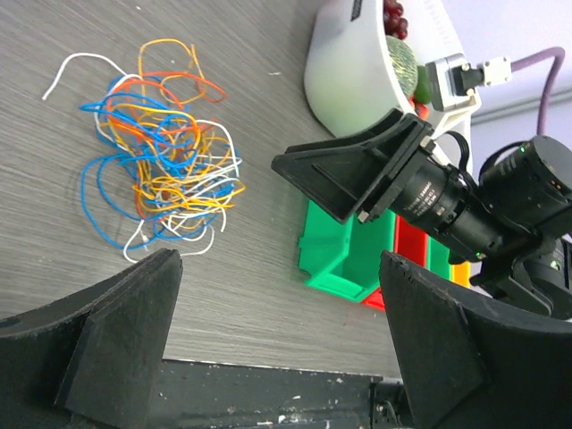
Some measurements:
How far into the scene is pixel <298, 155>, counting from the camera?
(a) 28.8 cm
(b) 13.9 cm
a

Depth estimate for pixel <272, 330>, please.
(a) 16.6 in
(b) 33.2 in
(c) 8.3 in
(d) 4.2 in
a

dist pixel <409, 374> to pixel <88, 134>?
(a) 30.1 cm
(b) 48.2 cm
a

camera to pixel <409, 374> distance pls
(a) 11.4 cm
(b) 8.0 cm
a

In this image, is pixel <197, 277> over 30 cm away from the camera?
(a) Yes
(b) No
a

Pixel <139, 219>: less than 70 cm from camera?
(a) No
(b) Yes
b

